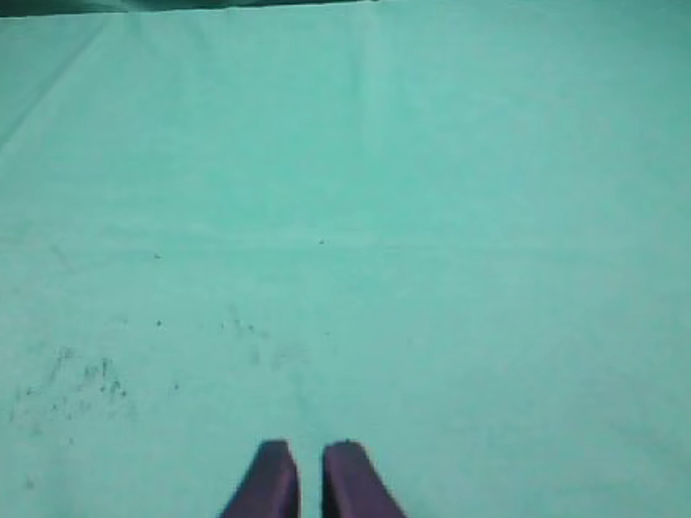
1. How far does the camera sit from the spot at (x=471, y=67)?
21 inches
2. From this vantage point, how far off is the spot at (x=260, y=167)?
18 inches
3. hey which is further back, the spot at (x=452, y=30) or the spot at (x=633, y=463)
The spot at (x=452, y=30)
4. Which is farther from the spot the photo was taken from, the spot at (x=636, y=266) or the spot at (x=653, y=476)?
The spot at (x=636, y=266)
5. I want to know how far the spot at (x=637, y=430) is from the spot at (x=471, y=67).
12 inches
